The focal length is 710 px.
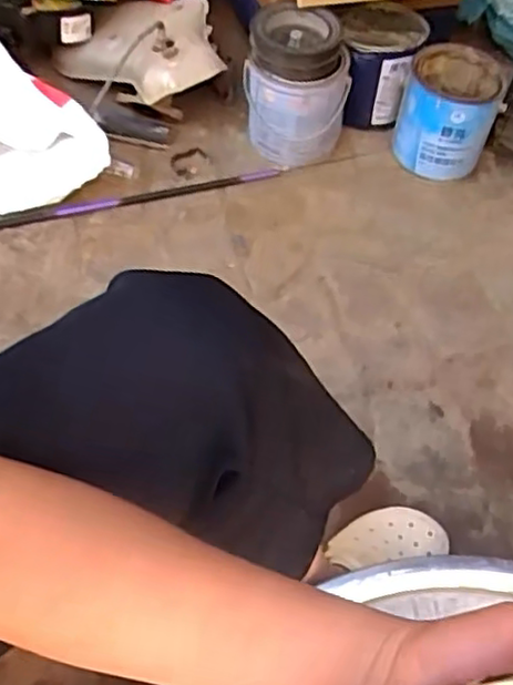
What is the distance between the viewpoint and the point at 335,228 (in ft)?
3.637

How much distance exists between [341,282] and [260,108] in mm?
319

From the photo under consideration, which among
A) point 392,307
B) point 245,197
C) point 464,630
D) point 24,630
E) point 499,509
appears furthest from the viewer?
point 245,197

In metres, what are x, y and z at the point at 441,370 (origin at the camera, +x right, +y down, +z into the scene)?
(0.255, 0.040, 0.964)

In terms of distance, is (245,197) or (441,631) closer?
(441,631)

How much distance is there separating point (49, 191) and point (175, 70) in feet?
0.966

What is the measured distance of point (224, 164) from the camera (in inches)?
47.60

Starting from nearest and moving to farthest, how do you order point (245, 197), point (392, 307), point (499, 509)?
point (499, 509), point (392, 307), point (245, 197)

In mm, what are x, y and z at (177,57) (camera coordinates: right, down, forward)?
(-126, -468, 1213)

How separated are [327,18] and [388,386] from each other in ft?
1.979

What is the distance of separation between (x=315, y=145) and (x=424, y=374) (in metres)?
0.444

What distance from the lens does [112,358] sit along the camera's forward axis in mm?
413

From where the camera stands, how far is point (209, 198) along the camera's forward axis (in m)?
1.192

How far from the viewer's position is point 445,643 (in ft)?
0.945

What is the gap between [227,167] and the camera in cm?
120.5

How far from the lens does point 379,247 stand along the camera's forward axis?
111.2 cm

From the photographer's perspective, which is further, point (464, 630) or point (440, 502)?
point (440, 502)

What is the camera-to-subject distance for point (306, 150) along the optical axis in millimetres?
1186

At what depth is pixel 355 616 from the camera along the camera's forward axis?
31.9 cm

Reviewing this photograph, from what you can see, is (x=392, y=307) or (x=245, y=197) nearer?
(x=392, y=307)

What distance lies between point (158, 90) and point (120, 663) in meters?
1.054

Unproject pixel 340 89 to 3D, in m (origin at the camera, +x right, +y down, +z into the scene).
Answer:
(0.136, -0.399, 1.146)

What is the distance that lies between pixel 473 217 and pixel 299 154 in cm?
30.4
